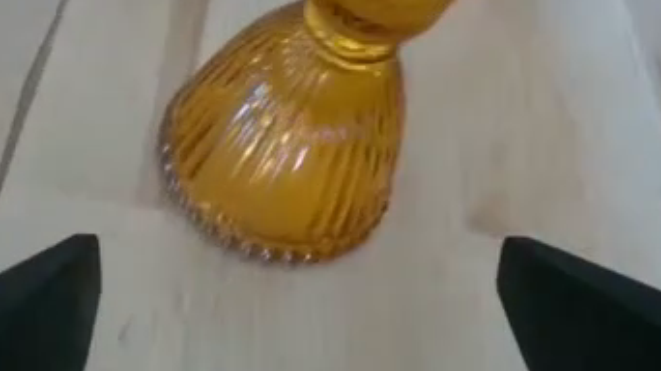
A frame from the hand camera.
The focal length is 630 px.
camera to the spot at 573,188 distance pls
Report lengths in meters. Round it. 0.23 m
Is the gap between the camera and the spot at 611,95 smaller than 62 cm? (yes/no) yes
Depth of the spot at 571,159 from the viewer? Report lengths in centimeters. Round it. 23 cm
